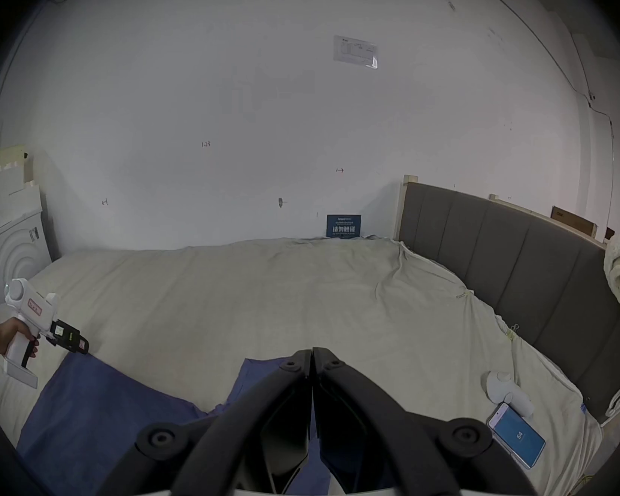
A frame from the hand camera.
What depth would a depth sensor at the camera report for pixel (387, 153) in centimeters? Use a full sentence.
The z-distance from the camera to pixel (387, 153) is 95.1 cm.
What depth would a depth sensor at the camera report for pixel (453, 169) in centimeters? Use a full sentence.
The z-distance from the camera to pixel (453, 169) is 102.5 cm.
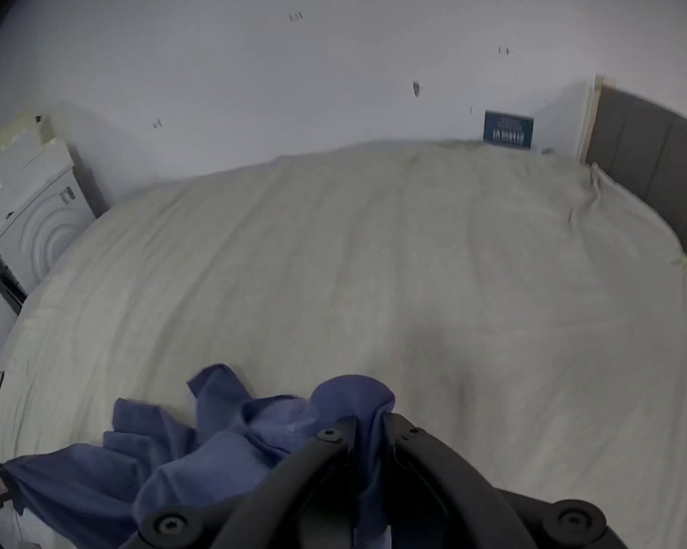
What depth would a depth sensor at the camera report for pixel (488, 180) in centimeters? Use a full sentence.
The z-distance from the camera to pixel (488, 180) is 48.9 cm.
What depth would a depth sensor at the camera report for pixel (291, 306) in centimeters? Use a full sentence.
The z-distance from the camera to pixel (291, 306) is 31.4 cm.
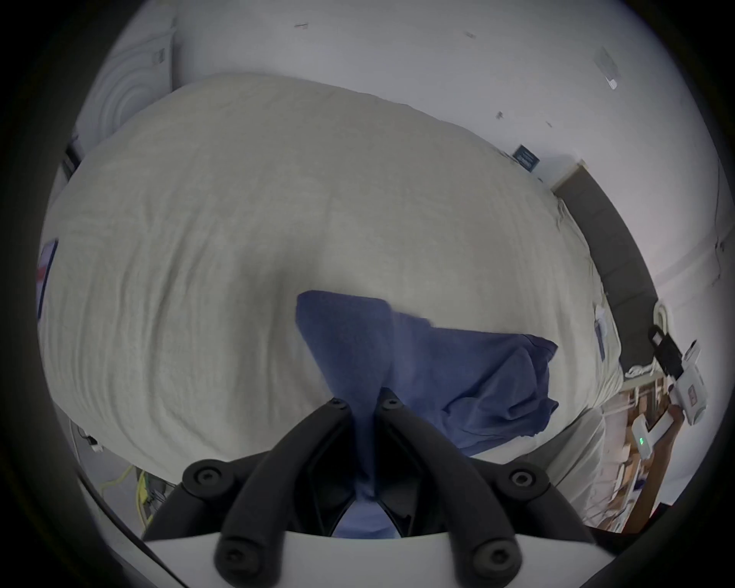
What depth would a depth sensor at the camera report for pixel (315, 421) in centimeters? Use a full sentence.
The z-distance from the camera to pixel (315, 421) is 7.6 cm.
What depth would a depth sensor at the camera report for pixel (290, 253) in centimeters? Use a full sentence.
The z-distance from the camera to pixel (290, 253) is 25.1 cm.
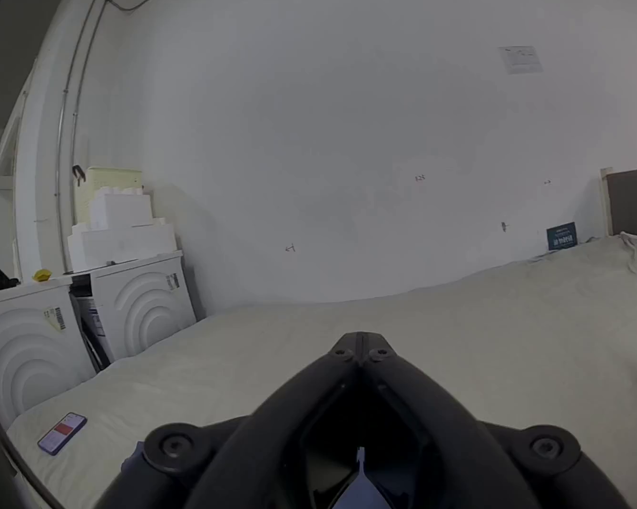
What depth would a depth sensor at the camera report for pixel (566, 117) in centimeters? Use a full sentence.
The z-distance from the camera to pixel (566, 117) is 78.8 cm.
What depth would a depth sensor at the camera report for pixel (384, 299) in centimeters? Use a full sentence.
The z-distance from the camera to pixel (384, 299) is 107.3 cm.
